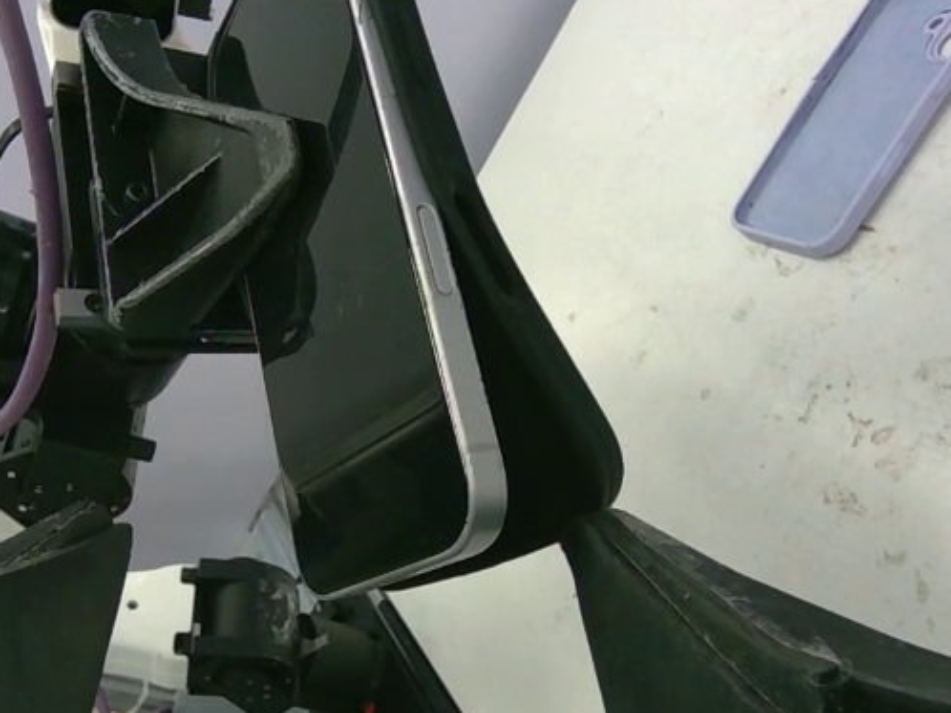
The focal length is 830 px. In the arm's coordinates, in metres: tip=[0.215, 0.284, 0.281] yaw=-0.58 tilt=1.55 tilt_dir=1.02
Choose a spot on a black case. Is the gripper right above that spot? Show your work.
Black case: at (558, 444)
Where the gripper would land: (390, 533)
Gap right in the image ≈ 0.033 m
Gap up in the image ≈ 0.006 m
Image right, in the arm's axes = (cos(yaw), sin(yaw)) = (cos(-0.58), sin(-0.58)) = (0.836, -0.548)
Image up, in the arm's axes = (-sin(yaw), cos(yaw)) = (0.548, 0.836)
Move = gap right · image right + gap up · image up = 0.033 · (0.836, -0.548) + 0.006 · (0.548, 0.836) = (0.031, -0.013) m
Target = tip + move = (0.215, 0.284) + (0.031, -0.013) = (0.246, 0.271) m
Length of the move = √(0.031² + (-0.013)²) = 0.034 m
Lined up (within 0.02 m)? 0.034 ≥ 0.02, so no
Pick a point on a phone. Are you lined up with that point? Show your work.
Phone: at (373, 377)
Where the gripper would land: (390, 533)
Gap right in the image ≈ 0.011 m (measured parallel to the ground, though from here the point appears left of the landing spot)
Gap up in the image ≈ 0.025 m
Image right, in the arm's axes = (cos(yaw), sin(yaw)) = (cos(-0.58), sin(-0.58)) = (0.836, -0.548)
Image up, in the arm's axes = (-sin(yaw), cos(yaw)) = (0.548, 0.836)
Move = gap right · image right + gap up · image up = 0.011 · (0.836, -0.548) + 0.025 · (0.548, 0.836) = (0.023, 0.015) m
Target = tip + move = (0.215, 0.284) + (0.023, 0.015) = (0.238, 0.299) m
Length of the move = √(0.023² + 0.015²) = 0.027 m
Lined up (within 0.02 m)? 0.027 ≥ 0.02, so no
